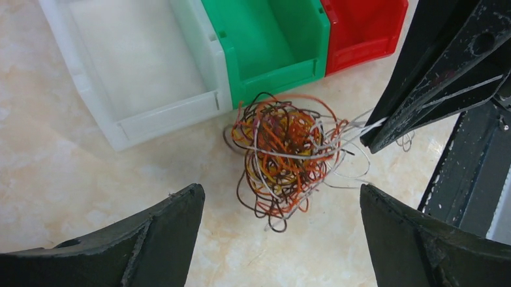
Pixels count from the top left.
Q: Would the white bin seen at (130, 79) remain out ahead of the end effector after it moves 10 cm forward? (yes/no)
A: Yes.
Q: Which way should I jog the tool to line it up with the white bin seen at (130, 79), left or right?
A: Left.
